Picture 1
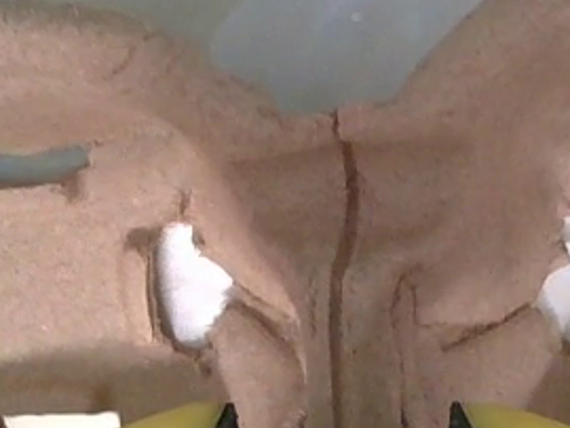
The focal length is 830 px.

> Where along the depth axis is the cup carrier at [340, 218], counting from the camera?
115 millimeters
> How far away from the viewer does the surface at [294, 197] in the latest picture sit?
114 millimeters
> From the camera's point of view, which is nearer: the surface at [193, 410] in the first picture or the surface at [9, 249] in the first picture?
the surface at [193, 410] in the first picture
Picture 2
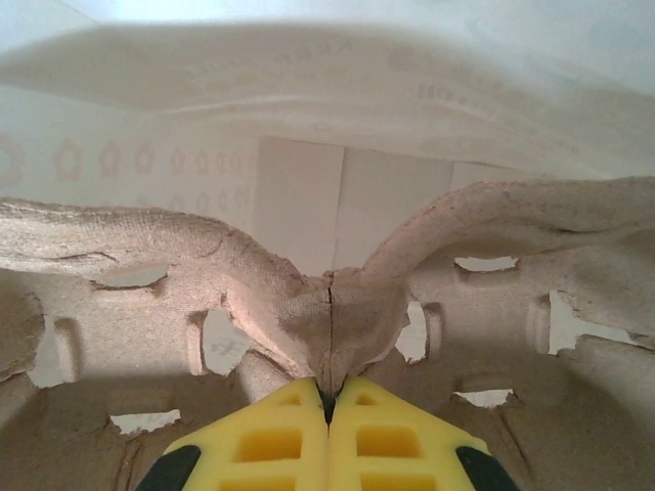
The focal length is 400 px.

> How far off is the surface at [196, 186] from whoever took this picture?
316 millimeters
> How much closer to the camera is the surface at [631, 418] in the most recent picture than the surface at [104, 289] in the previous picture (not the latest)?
36 millimeters
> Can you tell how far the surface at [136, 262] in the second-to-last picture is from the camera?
142 millimeters
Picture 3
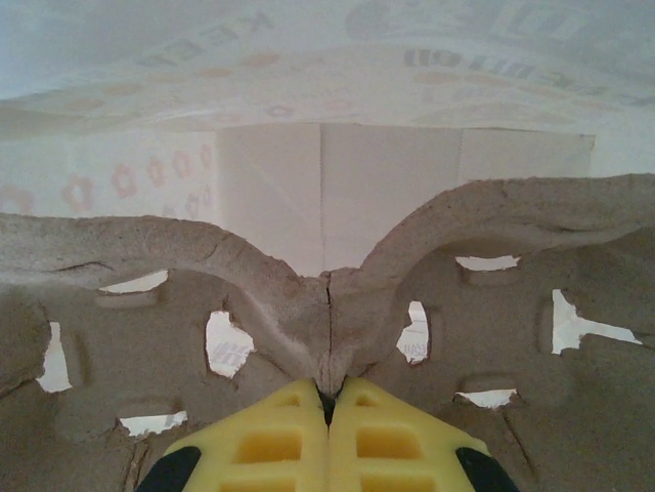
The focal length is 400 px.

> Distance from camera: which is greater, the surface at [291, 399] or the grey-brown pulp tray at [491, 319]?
the grey-brown pulp tray at [491, 319]
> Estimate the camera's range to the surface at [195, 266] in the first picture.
143 millimeters
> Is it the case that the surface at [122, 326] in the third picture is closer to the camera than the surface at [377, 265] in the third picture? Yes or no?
no
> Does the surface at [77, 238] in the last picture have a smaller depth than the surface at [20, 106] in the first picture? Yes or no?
yes
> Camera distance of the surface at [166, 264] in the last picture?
89 millimeters
